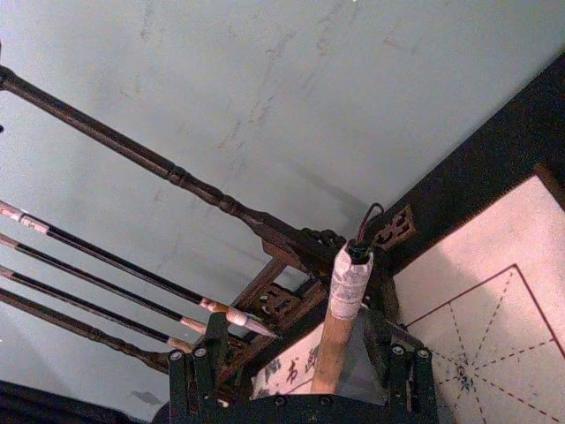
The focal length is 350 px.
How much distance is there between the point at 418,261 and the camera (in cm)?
29.0

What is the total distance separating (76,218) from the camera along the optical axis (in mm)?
451

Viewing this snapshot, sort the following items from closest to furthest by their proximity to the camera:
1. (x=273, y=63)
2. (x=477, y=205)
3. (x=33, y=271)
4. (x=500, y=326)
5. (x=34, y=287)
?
(x=500, y=326) → (x=477, y=205) → (x=273, y=63) → (x=34, y=287) → (x=33, y=271)

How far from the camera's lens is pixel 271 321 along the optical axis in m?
0.331

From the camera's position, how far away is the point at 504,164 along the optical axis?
10.27 inches

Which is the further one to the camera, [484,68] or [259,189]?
[259,189]

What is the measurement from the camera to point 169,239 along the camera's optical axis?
0.458m

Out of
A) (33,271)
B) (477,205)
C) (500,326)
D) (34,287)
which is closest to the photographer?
(500,326)

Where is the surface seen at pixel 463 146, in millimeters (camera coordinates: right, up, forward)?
(168, 61, 317)

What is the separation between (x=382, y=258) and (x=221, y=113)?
0.205 meters

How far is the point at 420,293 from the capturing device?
0.271m

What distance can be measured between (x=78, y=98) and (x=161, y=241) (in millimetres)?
199

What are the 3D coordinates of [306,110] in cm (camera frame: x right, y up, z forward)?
(2.4, 9.4, 32.3)

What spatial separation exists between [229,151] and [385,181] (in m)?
0.166

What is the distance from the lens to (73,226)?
461mm

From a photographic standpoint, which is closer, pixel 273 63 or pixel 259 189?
pixel 273 63

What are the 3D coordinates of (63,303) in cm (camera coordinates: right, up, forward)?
(-37.2, -15.6, 58.9)

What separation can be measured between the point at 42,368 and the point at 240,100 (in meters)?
0.809

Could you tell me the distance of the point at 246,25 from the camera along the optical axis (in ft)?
0.922

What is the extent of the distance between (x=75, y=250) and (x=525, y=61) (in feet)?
1.844

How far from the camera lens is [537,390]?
0.561 feet

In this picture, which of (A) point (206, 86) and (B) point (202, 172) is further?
(B) point (202, 172)

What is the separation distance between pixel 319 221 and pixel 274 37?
204 millimetres
